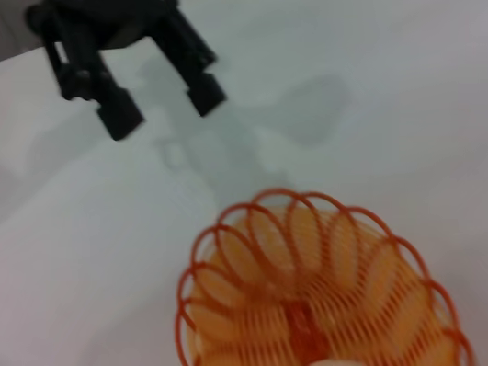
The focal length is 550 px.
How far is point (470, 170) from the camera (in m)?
0.419
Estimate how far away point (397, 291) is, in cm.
30.6
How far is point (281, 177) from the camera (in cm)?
44.5
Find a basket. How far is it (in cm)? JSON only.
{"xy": [295, 282], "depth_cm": 34.3}
